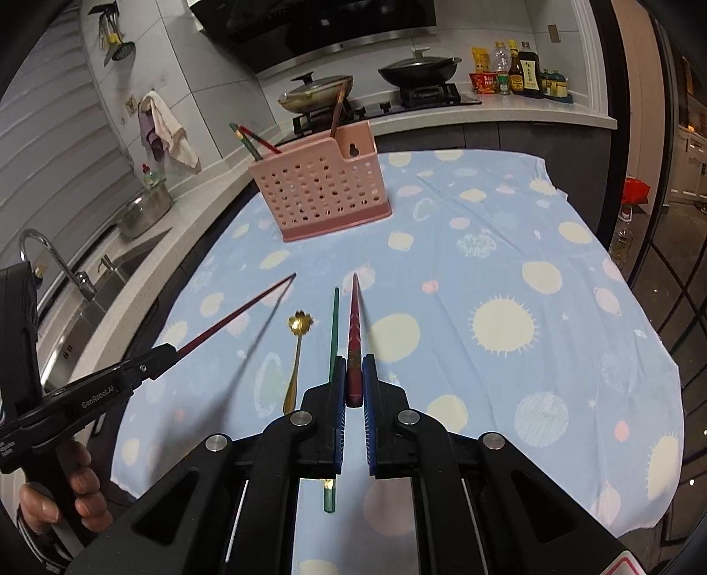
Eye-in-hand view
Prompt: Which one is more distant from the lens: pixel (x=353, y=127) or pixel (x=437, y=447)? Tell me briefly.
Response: Pixel (x=353, y=127) is the more distant one.

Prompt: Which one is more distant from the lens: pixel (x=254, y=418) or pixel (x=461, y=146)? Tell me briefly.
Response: Pixel (x=461, y=146) is the more distant one.

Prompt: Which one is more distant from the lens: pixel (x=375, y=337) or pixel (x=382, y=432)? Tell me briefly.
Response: Pixel (x=375, y=337) is the more distant one.

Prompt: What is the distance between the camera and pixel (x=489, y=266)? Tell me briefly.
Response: Pixel (x=489, y=266) sits about 28.1cm away.

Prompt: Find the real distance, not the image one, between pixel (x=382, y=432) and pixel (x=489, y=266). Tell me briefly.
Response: approx 26.4cm

